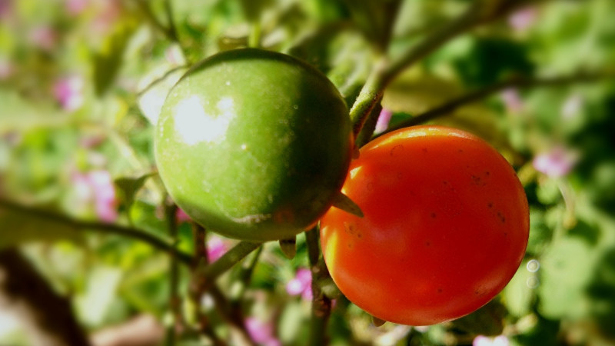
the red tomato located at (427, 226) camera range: 9.2 centimetres
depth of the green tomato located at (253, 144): 8.4 centimetres
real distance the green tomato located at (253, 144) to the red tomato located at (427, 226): 2.1 centimetres
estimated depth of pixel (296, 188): 8.5 centimetres
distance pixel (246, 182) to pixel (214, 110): 0.8 centimetres
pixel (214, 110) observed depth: 8.5 centimetres
